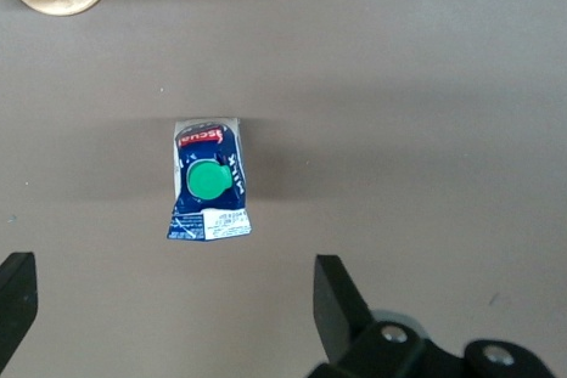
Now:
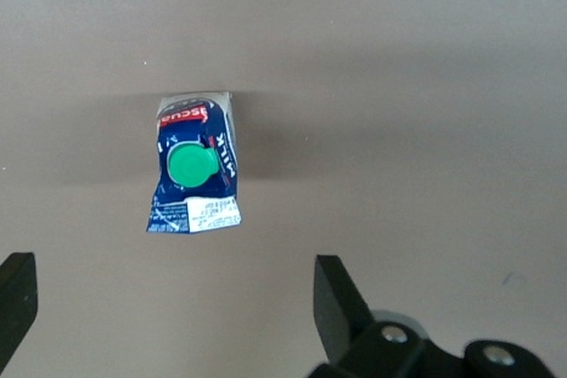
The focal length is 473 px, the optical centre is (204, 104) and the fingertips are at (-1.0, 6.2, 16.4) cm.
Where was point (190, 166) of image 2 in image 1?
[207, 181]
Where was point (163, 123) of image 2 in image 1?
[183, 142]
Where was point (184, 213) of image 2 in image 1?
[200, 222]
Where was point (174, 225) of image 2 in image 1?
[191, 233]
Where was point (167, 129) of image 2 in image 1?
[187, 148]
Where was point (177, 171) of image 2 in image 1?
[195, 185]
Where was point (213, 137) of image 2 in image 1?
[226, 157]
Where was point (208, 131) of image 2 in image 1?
[222, 151]
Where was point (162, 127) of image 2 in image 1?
[182, 146]
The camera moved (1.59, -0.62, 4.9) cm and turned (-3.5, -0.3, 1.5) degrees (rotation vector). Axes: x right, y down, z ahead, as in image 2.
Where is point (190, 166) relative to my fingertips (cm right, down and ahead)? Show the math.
Match in image 1: (207, 181)
Lens distortion: small
With the camera's turn undone = (207, 181) rotated by (3.5, 0.3, -1.5) degrees = (211, 151)
Parallax in x = 211 - 190 = 21 px
Pixels from centre = 211 - 204 = 7 px
Depth = (focal length · move right - pixels from centre · move ahead) / parallax = (473 · 1.59 - 7 · 4.9) / 21 = (752.07 - 34.3) / 21 = 717.77 / 21 = 34.2 cm
Right of the camera = (x - centre x) · depth / focal length = (190 - 204) · 34.2 / 473 = -1.0 cm
Down from the camera = (y - centre y) · depth / focal length = (166 - 104) · 34.2 / 473 = 4.5 cm
From the fingertips = (right, down, depth) - fingertips = (-1.0, 4.5, 34.2) - (-1.0, 6.2, 16.4) = (0.0, -1.7, 17.8) cm
Between the fingers? no
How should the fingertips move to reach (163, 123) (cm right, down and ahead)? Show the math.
Match in image 1: (183, 142)
Lens distortion: small
With the camera's turn undone = (183, 142) rotated by (3.5, 0.3, -1.5) degrees = (186, 114)
Parallax in x = 186 - 163 = 23 px
Pixels from centre = 186 - 204 = -18 px
Depth = (focal length · move right - pixels from centre · move ahead) / parallax = (473 · 1.59 - (-18) · 4.9) / 23 = (752.07 - (-88.2)) / 23 = 840.27 / 23 = 36.5 cm
Right of the camera = (x - centre x) · depth / focal length = (163 - 204) · 36.5 / 473 = -3.2 cm
Down from the camera = (y - centre y) · depth / focal length = (123 - 104) · 36.5 / 473 = 1.5 cm
From the fingertips = (right, down, depth) - fingertips = (-3.2, 1.5, 36.5) - (-1.0, 6.2, 16.4) = (-2.2, -4.7, 20.1) cm
Between the fingers? no
